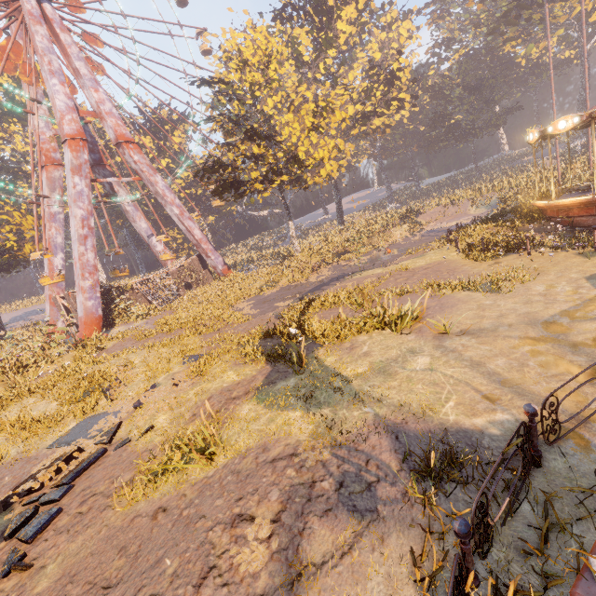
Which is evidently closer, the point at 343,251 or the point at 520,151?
the point at 343,251

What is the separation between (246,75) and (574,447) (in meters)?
29.0

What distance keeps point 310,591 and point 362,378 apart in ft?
14.1

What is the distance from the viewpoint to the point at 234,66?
22859mm

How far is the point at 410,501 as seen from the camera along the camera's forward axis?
3939 millimetres

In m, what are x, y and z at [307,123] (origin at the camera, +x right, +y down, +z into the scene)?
(0.80, -14.31, 24.42)

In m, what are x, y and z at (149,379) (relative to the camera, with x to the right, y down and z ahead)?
(-5.62, 3.08, 11.27)

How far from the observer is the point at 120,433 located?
842 cm

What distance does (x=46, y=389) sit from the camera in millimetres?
12656

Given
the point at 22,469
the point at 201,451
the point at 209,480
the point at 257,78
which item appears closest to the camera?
the point at 209,480

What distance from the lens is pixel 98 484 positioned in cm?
661

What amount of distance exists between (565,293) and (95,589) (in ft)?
40.3

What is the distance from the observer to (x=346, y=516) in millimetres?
3996

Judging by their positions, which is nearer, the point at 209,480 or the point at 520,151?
the point at 209,480

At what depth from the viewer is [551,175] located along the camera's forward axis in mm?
15234

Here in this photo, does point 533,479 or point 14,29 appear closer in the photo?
point 533,479

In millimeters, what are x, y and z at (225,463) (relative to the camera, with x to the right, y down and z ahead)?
(-1451, 3324, 5992)

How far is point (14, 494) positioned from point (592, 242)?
19.4m

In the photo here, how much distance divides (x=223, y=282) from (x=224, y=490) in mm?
28150

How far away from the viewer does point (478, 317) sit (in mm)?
8680

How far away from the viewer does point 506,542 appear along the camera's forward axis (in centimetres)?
326

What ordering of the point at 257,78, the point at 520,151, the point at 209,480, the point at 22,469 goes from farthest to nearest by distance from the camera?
the point at 520,151 > the point at 257,78 > the point at 22,469 > the point at 209,480

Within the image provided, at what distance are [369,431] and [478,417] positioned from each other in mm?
1902
